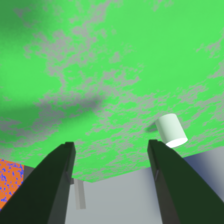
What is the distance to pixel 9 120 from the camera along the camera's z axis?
0.560ft

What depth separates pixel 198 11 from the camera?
11.2cm

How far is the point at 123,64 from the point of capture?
0.14 meters

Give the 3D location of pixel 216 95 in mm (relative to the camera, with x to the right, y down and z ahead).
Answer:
(133, -21, 215)

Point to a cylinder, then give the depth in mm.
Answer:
(171,130), 220 mm

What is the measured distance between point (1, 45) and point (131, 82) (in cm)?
10.4

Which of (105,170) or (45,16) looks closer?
(45,16)

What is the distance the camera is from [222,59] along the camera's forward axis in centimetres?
15.9

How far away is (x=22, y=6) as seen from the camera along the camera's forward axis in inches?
3.52

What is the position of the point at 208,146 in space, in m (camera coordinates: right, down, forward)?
(0.250, 0.089, 0.436)

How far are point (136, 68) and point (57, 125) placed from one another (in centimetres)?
11.2

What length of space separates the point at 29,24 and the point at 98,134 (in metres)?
0.17

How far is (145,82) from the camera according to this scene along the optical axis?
0.538 ft

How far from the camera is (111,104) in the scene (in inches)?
7.23

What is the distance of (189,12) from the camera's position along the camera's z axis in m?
0.11

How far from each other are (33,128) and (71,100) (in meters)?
0.06

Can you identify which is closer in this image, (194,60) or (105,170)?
(194,60)
